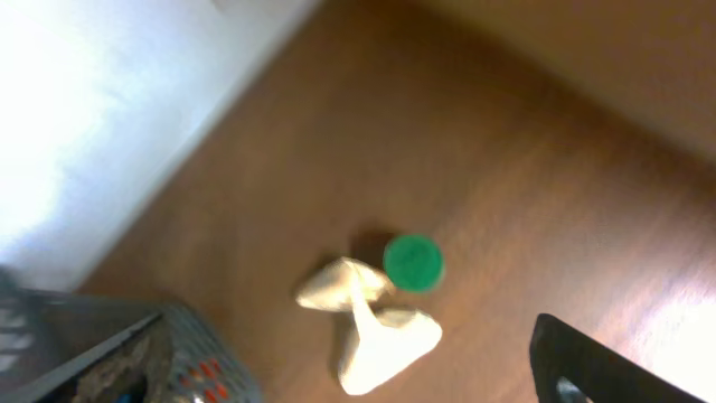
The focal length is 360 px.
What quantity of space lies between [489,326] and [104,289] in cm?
63.3

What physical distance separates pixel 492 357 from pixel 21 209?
2.160ft

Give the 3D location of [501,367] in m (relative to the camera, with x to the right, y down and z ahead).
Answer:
(0.178, 0.203, 0.437)

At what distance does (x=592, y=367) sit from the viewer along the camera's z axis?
71mm

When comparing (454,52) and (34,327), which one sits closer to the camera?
(34,327)

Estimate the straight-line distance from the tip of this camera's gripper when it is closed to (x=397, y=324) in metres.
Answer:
0.369

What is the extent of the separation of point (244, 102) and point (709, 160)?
0.654m

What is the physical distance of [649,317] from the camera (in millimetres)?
407

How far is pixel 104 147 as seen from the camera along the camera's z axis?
1.724ft

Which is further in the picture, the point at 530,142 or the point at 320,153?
the point at 320,153

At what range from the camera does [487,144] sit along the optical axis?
498mm

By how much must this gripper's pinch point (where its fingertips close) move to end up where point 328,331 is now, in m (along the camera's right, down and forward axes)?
(-0.037, 0.149, 0.411)

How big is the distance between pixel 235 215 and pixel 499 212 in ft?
1.309

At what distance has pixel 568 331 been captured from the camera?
80 millimetres

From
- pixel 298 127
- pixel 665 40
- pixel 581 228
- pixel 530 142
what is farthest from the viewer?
pixel 298 127

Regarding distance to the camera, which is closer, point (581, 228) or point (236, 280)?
point (581, 228)

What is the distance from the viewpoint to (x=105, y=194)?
578mm

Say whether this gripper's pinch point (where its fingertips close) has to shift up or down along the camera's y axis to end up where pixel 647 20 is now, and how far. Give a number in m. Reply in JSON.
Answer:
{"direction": "up", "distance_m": 0.206}

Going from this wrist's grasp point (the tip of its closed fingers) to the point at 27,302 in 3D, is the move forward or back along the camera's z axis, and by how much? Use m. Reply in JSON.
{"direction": "forward", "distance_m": 0.214}

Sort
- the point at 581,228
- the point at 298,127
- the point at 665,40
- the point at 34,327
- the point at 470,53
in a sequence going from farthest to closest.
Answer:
the point at 298,127
the point at 470,53
the point at 581,228
the point at 665,40
the point at 34,327

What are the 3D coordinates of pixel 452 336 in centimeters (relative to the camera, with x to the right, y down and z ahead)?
(12.4, 17.3, 45.9)

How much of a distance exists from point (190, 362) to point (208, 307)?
0.126 meters

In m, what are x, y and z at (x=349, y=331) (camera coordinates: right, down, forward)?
(-0.007, 0.180, 0.497)

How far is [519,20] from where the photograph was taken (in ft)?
1.522

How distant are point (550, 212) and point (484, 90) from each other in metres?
0.192

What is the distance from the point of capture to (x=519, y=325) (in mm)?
441

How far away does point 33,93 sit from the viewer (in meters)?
0.420
